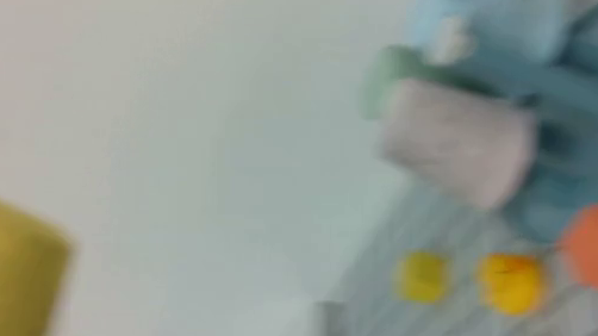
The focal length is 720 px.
The speckled pinkish cup @ <456, 143> is at a depth of 17.0in.
The green cup @ <398, 78> is at a depth of 18.0in.
The white flower cap is at a depth of 15.8in.
The light blue cup @ <480, 12> is at a depth of 16.1in.
At its longest, the speckled pinkish cup @ <456, 143> measures roughly 3.7in.
The true width of the speckled pinkish cup @ <456, 143> is 2.3in.
